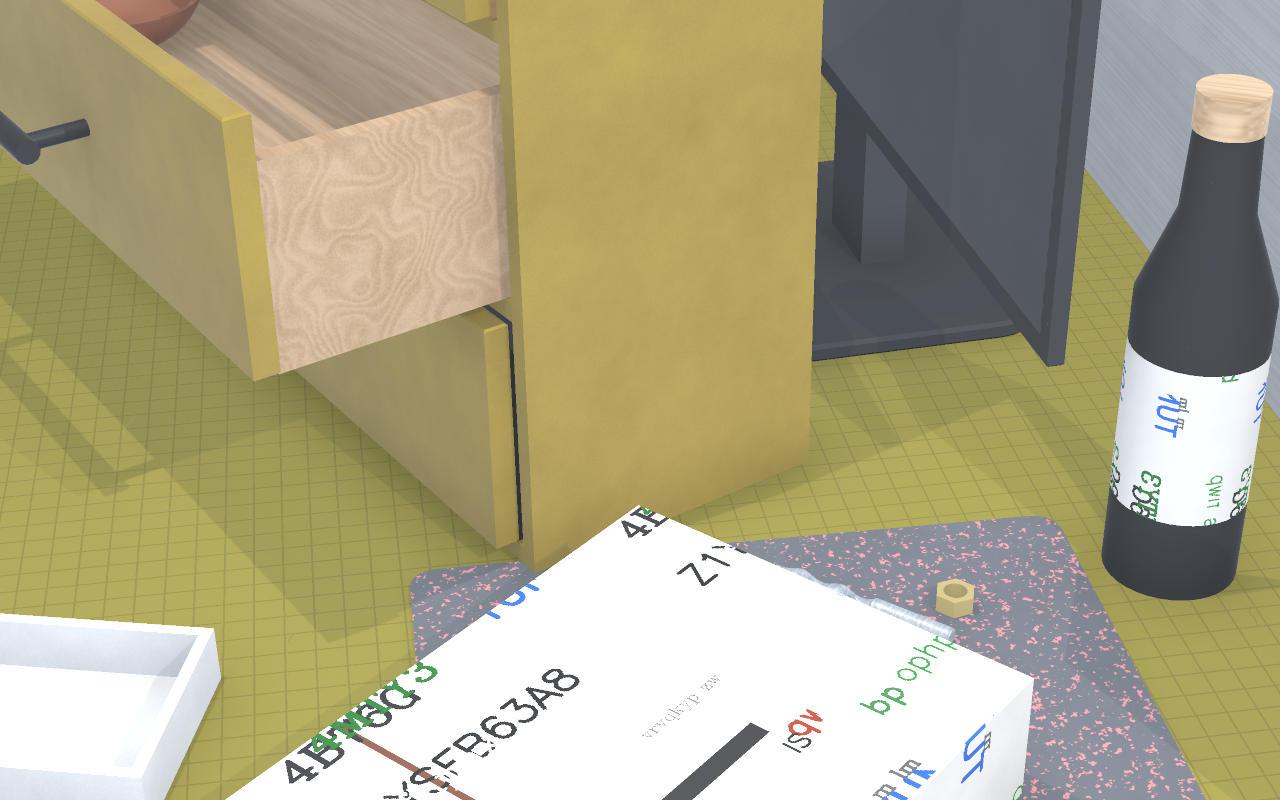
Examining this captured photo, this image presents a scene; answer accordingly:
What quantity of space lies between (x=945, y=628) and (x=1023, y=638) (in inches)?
1.40

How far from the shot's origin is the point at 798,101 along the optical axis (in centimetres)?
94.5

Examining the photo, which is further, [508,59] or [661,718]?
[508,59]

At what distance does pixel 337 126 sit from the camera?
1064mm

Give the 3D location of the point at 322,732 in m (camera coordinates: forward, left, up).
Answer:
(0.790, 0.116, -0.122)

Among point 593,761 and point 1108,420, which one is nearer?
point 593,761

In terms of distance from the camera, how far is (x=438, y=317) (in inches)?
35.41

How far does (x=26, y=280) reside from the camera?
48.29 inches

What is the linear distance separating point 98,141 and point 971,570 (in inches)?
16.84

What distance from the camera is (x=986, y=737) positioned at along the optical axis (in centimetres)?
79.3

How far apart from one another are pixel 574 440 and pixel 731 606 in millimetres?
136

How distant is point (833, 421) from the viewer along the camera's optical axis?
3.562 feet

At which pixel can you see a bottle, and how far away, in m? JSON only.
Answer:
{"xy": [1196, 363], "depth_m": 0.892}

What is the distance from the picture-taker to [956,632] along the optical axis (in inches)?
36.76

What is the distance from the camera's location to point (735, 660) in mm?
823

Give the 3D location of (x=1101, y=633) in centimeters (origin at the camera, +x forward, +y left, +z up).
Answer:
(93.2, -19.9, -10.1)

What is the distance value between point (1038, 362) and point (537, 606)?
0.39 m

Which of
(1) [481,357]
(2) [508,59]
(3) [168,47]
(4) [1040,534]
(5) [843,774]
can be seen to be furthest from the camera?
(3) [168,47]
